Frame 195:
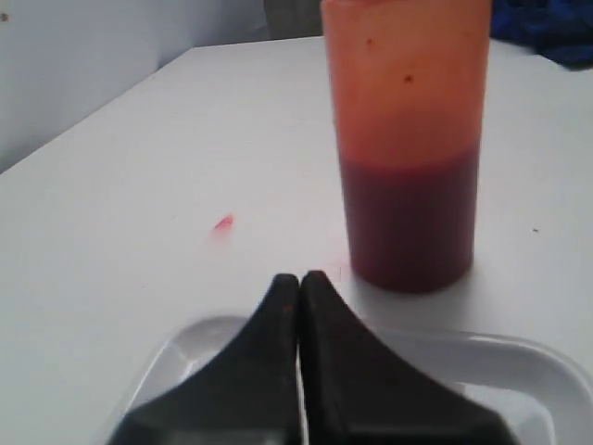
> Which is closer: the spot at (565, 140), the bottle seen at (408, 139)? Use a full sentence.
Between the spot at (565, 140) and the bottle seen at (408, 139), the one that comes first in depth is the bottle seen at (408, 139).
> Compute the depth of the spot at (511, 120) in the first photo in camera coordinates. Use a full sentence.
The depth of the spot at (511, 120) in the first photo is 380 millimetres.
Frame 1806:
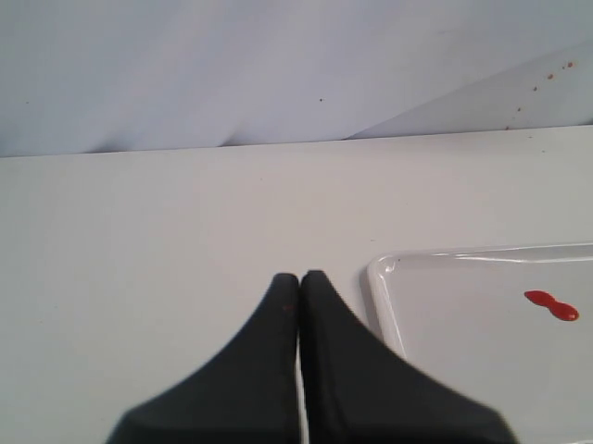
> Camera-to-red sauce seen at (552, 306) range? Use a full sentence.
Along the camera's viewing axis, the red sauce seen at (552, 306) is 371 millimetres out.
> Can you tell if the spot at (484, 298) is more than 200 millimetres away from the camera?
Yes.
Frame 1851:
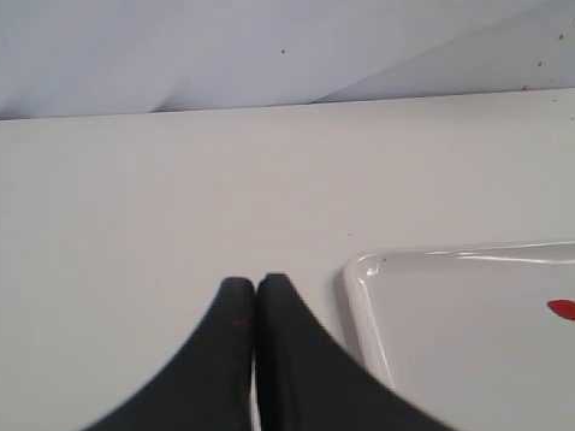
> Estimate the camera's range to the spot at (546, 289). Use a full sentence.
In camera coordinates, the spot at (546, 289) has a depth of 410 millimetres.
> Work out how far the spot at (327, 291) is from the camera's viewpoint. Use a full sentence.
The scene depth at the spot at (327, 291) is 412 millimetres.
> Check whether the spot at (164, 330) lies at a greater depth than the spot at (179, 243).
No.
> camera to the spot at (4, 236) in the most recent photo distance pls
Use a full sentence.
The range from the camera to the spot at (4, 236) in the most recent photo is 483 millimetres.
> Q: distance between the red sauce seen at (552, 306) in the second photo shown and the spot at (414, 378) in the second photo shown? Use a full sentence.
The Euclidean distance from the red sauce seen at (552, 306) in the second photo shown to the spot at (414, 378) in the second photo shown measures 359 millimetres.
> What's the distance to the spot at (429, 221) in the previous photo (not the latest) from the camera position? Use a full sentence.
The spot at (429, 221) in the previous photo (not the latest) sits 483 millimetres from the camera.
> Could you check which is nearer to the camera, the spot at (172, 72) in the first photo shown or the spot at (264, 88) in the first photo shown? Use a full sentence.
Between the spot at (172, 72) in the first photo shown and the spot at (264, 88) in the first photo shown, the lens is nearest to the spot at (264, 88) in the first photo shown.
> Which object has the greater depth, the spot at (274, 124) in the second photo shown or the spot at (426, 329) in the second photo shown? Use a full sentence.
Depth comparison of the spot at (274, 124) in the second photo shown and the spot at (426, 329) in the second photo shown: the farther is the spot at (274, 124) in the second photo shown.
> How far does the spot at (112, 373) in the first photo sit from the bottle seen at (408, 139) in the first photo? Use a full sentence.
The Euclidean distance from the bottle seen at (408, 139) in the first photo to the spot at (112, 373) in the first photo measures 187 millimetres.
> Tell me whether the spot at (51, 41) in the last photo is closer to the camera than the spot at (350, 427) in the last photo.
No.
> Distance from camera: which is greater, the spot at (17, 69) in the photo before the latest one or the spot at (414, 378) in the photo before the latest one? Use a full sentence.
From the camera's viewpoint, the farther of the spot at (17, 69) in the photo before the latest one and the spot at (414, 378) in the photo before the latest one is the spot at (17, 69) in the photo before the latest one.
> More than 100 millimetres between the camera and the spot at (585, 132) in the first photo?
Yes.
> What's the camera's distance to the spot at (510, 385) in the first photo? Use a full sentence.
The distance from the camera to the spot at (510, 385) in the first photo is 192 millimetres.
